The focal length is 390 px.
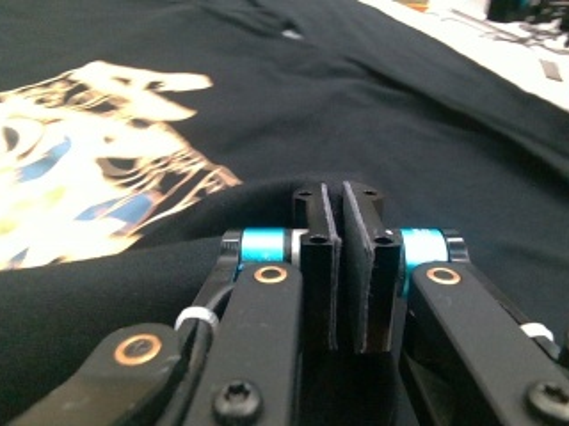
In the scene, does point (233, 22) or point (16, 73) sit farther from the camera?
point (233, 22)

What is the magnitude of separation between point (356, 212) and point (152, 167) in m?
0.121

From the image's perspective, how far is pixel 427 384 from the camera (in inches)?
2.83

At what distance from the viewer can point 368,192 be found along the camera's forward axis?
0.381ft

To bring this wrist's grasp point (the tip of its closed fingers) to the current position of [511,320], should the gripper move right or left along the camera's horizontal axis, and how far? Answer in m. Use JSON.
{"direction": "right", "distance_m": 0.022}

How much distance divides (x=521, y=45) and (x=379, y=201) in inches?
14.67

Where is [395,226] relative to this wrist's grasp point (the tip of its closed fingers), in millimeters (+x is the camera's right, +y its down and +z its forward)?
(38, 4, 70)

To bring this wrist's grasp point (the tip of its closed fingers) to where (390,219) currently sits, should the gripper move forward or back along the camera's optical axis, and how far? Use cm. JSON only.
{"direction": "forward", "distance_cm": 7.3}

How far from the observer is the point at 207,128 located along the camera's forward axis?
0.693 feet

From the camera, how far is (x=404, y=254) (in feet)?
0.278

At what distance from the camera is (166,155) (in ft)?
0.634

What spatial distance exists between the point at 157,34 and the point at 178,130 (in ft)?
0.360

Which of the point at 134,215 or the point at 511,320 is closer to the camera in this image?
the point at 511,320

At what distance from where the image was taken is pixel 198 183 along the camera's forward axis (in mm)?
183

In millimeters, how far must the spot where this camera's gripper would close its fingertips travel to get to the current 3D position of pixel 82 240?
104

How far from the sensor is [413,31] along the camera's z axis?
1.142ft

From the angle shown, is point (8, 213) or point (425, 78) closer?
point (8, 213)

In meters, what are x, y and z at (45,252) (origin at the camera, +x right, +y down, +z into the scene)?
(-0.090, 0.015, 0.149)

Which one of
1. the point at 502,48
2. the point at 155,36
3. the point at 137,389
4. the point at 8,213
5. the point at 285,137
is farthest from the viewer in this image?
the point at 502,48

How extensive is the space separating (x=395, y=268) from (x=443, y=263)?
0.011m

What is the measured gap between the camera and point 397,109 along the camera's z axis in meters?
0.252

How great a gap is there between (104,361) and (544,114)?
1.044ft

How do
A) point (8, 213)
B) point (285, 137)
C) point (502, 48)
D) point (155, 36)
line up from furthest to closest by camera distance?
point (502, 48) → point (155, 36) → point (285, 137) → point (8, 213)

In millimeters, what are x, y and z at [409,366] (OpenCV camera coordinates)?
(26, 32, 78)

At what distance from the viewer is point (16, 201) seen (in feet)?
0.534

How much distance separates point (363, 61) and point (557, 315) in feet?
0.691

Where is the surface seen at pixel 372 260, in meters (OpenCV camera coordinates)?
(0.019, 0.010, 0.084)
